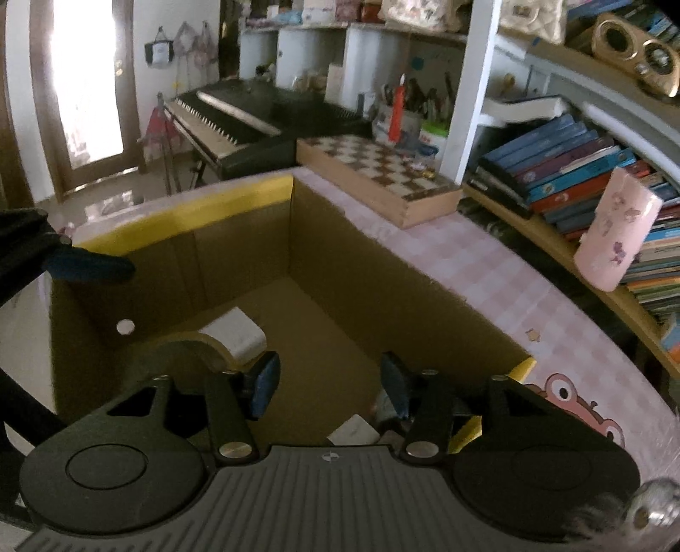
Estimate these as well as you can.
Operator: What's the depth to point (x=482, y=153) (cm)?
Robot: Approx. 49.0 centimeters
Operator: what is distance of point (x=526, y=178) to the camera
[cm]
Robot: Approx. 44.8 centimeters
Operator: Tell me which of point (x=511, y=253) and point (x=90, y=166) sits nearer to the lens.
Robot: Point (x=511, y=253)
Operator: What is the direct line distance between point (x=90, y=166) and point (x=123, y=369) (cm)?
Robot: Approx. 277.6 centimeters
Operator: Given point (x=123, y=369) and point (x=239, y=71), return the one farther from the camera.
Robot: Point (x=239, y=71)
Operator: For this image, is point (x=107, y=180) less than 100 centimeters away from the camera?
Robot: Nope
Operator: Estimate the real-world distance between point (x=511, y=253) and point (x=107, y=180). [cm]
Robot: Approx. 291.8 centimeters
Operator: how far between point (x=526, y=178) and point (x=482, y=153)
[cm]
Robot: Approx. 9.2 centimeters
